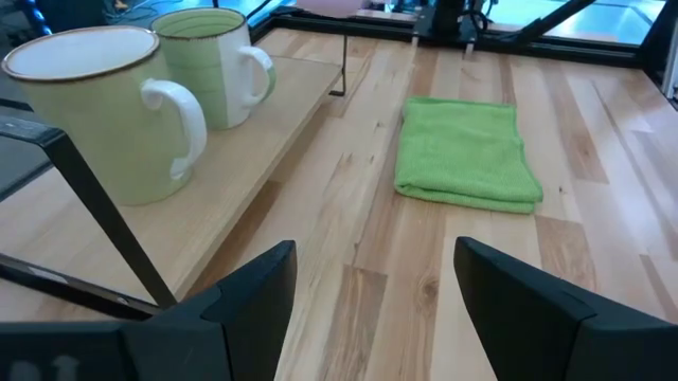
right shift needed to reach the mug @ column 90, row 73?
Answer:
nope
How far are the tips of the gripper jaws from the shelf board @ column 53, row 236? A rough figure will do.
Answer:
29 cm
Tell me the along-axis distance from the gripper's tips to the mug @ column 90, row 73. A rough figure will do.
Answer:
13 cm
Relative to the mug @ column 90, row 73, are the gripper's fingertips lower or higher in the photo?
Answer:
lower
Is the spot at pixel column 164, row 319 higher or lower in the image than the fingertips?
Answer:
lower
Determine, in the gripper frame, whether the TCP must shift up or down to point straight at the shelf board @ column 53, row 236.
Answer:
down
